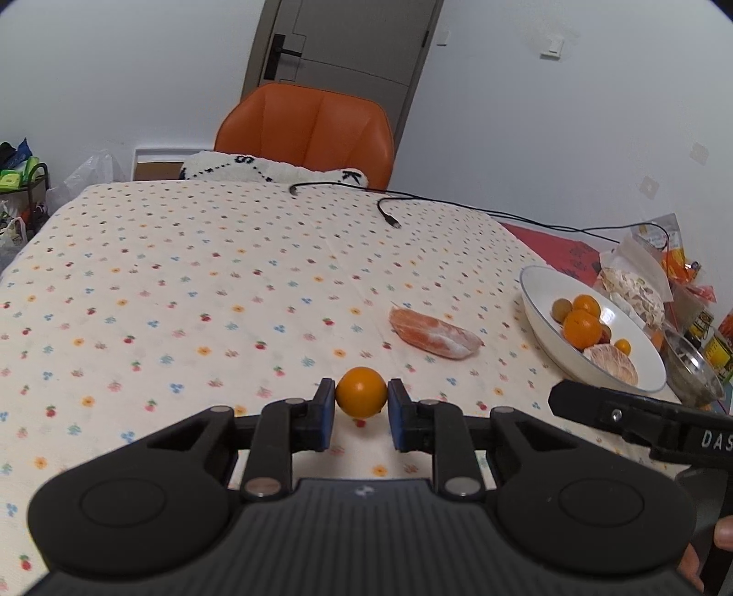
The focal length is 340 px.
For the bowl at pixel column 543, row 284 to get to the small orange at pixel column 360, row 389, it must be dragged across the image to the left.
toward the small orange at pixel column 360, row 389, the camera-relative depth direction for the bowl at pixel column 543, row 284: closer
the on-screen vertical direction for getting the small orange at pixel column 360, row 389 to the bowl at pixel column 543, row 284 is up
